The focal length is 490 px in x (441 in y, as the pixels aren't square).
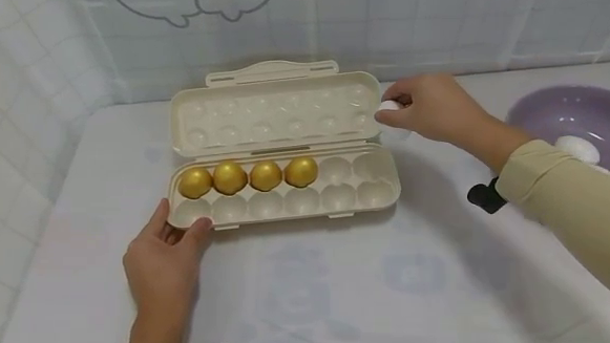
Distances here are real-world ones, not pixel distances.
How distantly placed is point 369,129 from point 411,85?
0.490 ft

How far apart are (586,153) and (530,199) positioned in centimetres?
25.1

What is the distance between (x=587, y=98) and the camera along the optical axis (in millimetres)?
616

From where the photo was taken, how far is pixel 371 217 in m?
0.646

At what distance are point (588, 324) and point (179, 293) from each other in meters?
0.439

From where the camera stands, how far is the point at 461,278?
578mm

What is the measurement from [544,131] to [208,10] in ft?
1.591

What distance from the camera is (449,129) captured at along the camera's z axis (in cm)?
50.3

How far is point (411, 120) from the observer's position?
0.545m

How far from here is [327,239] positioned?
2.077ft

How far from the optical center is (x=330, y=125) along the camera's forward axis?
0.707 meters

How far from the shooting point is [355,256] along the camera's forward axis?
612 mm

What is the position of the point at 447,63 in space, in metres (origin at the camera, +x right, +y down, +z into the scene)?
(0.227, -0.189, 0.749)

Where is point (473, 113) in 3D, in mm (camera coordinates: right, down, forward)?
(175, -66, 492)

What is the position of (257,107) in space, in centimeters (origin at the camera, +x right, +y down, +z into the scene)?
(-6.8, -10.3, 70.0)

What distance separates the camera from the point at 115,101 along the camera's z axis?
821mm
